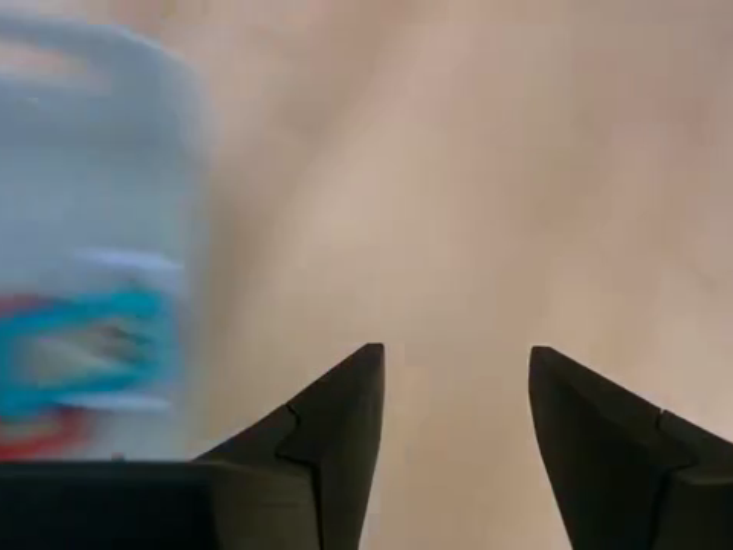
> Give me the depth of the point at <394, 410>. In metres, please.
Estimated at 0.235 m.
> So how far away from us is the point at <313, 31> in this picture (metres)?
About 0.264 m.
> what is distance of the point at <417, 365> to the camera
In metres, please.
0.240 m.
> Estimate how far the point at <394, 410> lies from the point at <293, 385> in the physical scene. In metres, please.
They're about 0.049 m apart.
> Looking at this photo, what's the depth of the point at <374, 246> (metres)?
Maybe 0.248 m.
